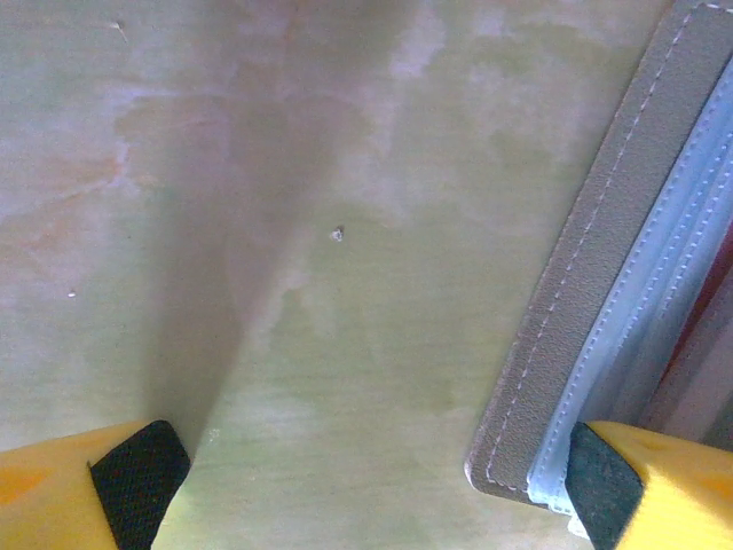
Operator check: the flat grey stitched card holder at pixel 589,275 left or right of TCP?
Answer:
right
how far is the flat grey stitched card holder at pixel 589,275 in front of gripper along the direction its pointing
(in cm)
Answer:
1.3
